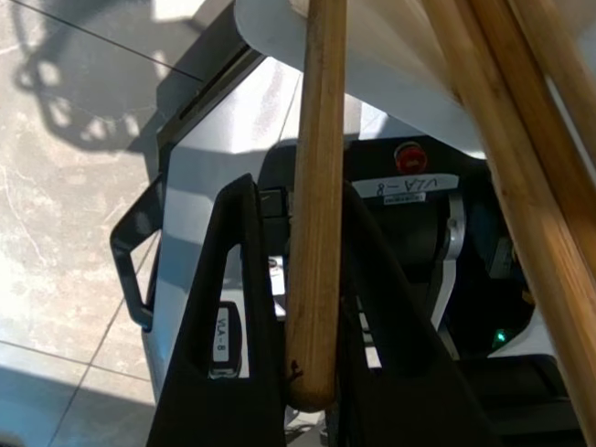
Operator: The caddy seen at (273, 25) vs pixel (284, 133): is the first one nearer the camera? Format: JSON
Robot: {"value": true}
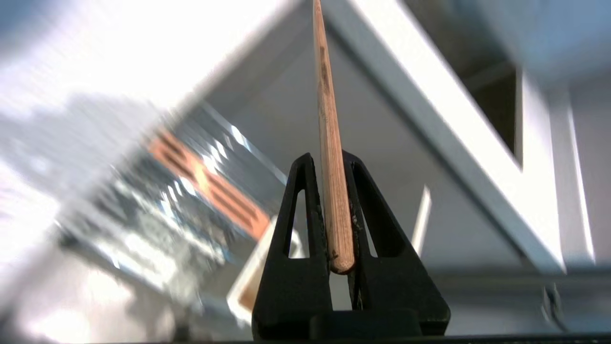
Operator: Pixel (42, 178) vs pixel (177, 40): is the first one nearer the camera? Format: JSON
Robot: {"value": true}
